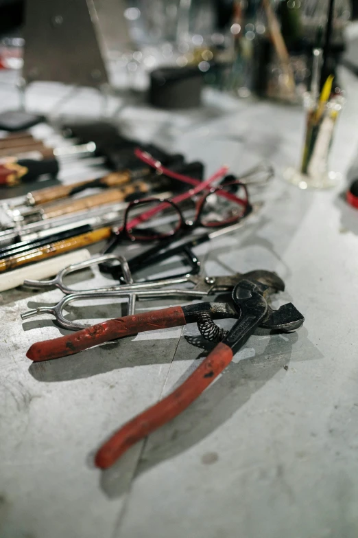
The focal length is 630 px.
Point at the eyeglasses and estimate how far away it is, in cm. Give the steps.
Location: (186, 216)
Endpoints: (116, 231), (247, 199)
Span in pixels = √((247 − 116)² + (231 − 199)²) = 135 px
Physical span ≈ 13.6 cm
Distance = focal length × physical span ÷ span in pixels = 630 × 13.6 ÷ 135 = 63.5 cm
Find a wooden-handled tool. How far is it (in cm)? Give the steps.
Location: (81, 186)
Endpoints: (27, 200), (149, 171)
Span in pixels = √((149 − 27)² + (200 − 171)²) = 125 px
Physical span ≈ 12.7 cm
Distance = focal length × physical span ÷ span in pixels = 630 × 12.7 ÷ 125 = 64.0 cm
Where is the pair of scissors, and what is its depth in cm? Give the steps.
Location: (136, 287)
Endpoints: (21, 314), (278, 277)
Span in pixels = √((278 − 21)² + (314 − 277)²) = 260 px
Physical span ≈ 20.9 cm
Distance = focal length × physical span ÷ span in pixels = 630 × 20.9 ÷ 260 = 50.6 cm
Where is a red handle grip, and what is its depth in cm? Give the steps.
Location: (105, 332)
Endpoints: (26, 354), (182, 312)
Span in pixels = √((182 − 26)² + (354 − 312)²) = 162 px
Physical span ≈ 11.6 cm
Distance = focal length × physical span ÷ span in pixels = 630 × 11.6 ÷ 162 = 45.1 cm
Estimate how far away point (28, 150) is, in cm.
72.1
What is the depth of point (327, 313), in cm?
51.7
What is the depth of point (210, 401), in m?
0.437
